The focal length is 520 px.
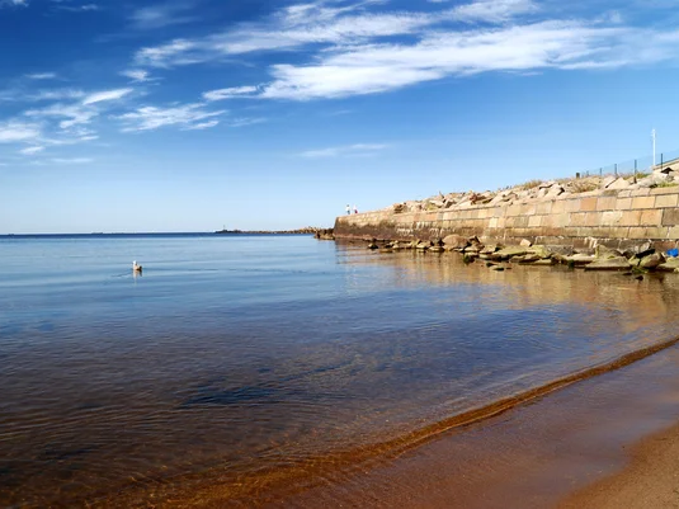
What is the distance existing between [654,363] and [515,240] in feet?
70.3

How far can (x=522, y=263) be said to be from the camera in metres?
21.4

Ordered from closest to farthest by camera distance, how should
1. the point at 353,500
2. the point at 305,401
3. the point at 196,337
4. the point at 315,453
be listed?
the point at 353,500
the point at 315,453
the point at 305,401
the point at 196,337

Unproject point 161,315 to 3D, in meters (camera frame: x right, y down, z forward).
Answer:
(-3.49, 1.20, 10.33)

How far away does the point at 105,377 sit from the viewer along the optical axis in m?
5.87

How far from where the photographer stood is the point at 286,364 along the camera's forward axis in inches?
248

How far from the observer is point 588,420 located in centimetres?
405

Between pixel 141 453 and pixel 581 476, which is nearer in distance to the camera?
pixel 581 476

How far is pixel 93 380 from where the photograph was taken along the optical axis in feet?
19.0

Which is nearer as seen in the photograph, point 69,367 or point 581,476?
point 581,476

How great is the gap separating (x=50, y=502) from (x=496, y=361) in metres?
4.68

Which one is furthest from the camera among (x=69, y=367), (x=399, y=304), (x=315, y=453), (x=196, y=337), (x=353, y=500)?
(x=399, y=304)

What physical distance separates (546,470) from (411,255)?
26273mm

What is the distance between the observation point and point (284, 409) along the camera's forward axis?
4.76m

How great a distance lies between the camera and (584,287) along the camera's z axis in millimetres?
13009

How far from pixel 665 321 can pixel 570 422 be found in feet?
17.2

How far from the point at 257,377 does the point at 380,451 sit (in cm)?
235

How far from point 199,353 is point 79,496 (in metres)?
3.68

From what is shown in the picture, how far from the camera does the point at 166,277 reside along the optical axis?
19914 mm

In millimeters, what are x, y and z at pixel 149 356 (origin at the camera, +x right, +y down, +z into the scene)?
(-2491, 1332, 6896)

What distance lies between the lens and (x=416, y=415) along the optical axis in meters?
4.47

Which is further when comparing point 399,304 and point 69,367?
point 399,304

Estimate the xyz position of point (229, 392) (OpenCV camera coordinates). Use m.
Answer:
(-1.11, 1.39, 5.27)
